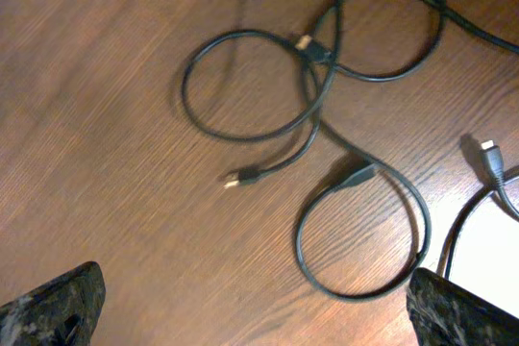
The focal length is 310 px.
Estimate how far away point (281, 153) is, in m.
0.30
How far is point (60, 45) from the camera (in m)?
0.30
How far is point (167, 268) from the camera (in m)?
0.32
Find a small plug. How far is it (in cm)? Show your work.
Position in the image: (245, 177)
Opposite edges: (225, 179), (260, 173)
Size in the image = √((260 − 225)² + (179 − 173)²) = 36 px
Physical size ≈ 3.5 cm
Distance from the camera = focal length × physical size / size in the image = 310 × 3.5 / 36 = 30.1 cm
